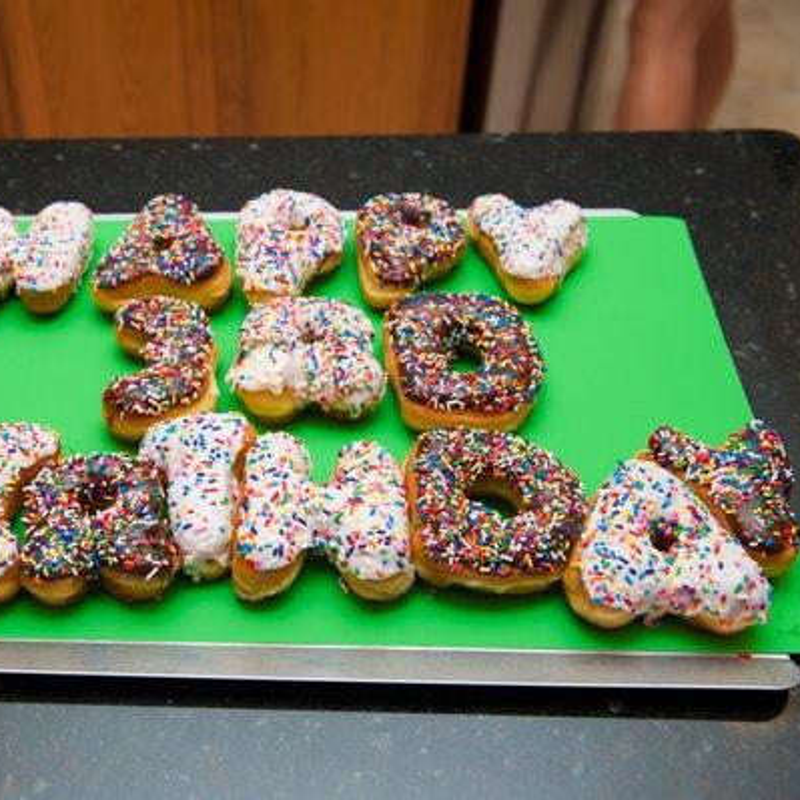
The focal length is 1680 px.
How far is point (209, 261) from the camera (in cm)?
132.3
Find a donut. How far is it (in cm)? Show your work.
Location: (660, 558)
Edges: (588, 524), (766, 608)
Apparent span = √((766 - 588)² + (608 - 524)²) = 197 px
Actual span ≈ 12.8 cm
Distance = focal length × actual span / apparent span = 1680 × 12.8 / 197 = 109.2 cm
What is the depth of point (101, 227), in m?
1.416
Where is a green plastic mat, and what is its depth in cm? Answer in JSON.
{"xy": [582, 418], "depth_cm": 123.5}
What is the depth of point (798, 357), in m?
1.284
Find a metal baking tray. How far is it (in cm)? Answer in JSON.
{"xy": [299, 658], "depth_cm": 109.3}
